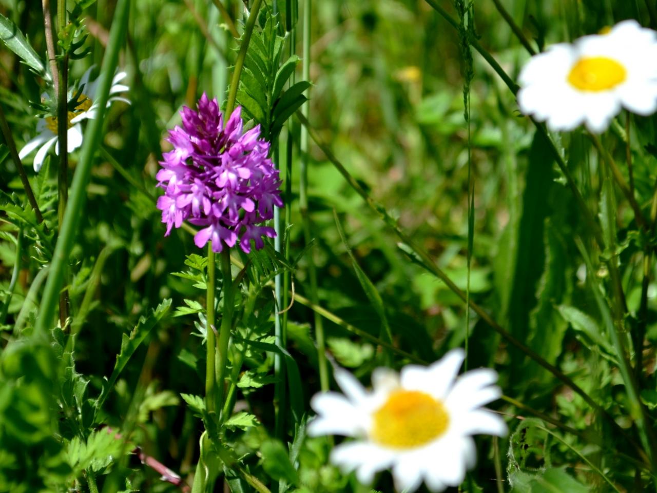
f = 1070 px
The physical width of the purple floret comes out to 0.03m.
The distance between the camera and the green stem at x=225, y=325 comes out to 0.30m.
